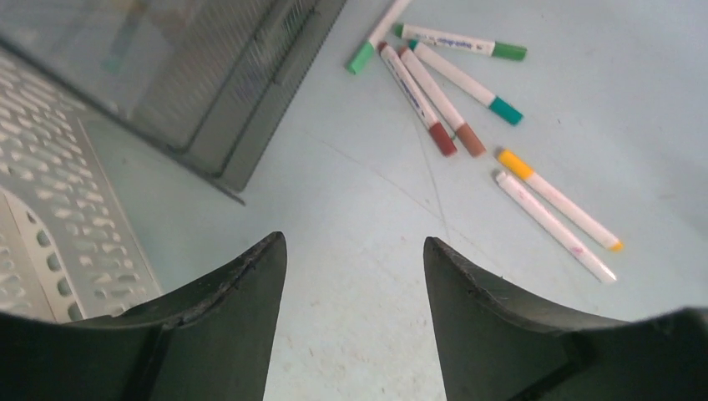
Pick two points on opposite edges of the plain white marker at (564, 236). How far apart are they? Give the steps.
Real span ≈ 12.3 cm
Opposite edges: (498, 173), (611, 281)
Span in pixels = √((611 - 498)² + (281 - 173)²) = 156 px
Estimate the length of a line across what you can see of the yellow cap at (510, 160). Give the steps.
Real span ≈ 3.1 cm
Opposite edges: (500, 152), (529, 176)
Span in pixels = √((529 - 500)² + (176 - 152)²) = 38 px
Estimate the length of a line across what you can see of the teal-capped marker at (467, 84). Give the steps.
Real span ≈ 12.2 cm
Opposite edges: (410, 43), (519, 121)
Span in pixels = √((519 - 410)² + (121 - 43)²) = 134 px
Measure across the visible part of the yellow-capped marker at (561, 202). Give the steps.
Real span ≈ 12.4 cm
Opposite edges: (500, 152), (619, 250)
Span in pixels = √((619 - 500)² + (250 - 152)²) = 154 px
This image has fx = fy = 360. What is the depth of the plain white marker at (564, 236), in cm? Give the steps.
Depth = focal length × real span / span in pixels = 360 × 12.3 / 156 = 28.4 cm
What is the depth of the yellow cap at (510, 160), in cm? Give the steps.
Depth = focal length × real span / span in pixels = 360 × 3.1 / 38 = 29.4 cm
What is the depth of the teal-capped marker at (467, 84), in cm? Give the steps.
Depth = focal length × real span / span in pixels = 360 × 12.2 / 134 = 32.8 cm
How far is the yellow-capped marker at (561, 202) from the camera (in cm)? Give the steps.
Depth = focal length × real span / span in pixels = 360 × 12.4 / 154 = 29.0 cm
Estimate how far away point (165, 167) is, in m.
0.317
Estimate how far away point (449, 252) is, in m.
0.121
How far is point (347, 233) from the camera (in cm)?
30.3
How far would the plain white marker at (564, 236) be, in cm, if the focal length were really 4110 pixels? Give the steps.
Depth = focal length × real span / span in pixels = 4110 × 12.3 / 156 = 324.1 cm
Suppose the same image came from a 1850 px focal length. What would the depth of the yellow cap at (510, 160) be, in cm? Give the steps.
Depth = focal length × real span / span in pixels = 1850 × 3.1 / 38 = 150.9 cm
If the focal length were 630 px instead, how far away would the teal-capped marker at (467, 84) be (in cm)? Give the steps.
Depth = focal length × real span / span in pixels = 630 × 12.2 / 134 = 57.4 cm
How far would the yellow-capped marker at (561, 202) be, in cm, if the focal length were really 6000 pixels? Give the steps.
Depth = focal length × real span / span in pixels = 6000 × 12.4 / 154 = 483.1 cm
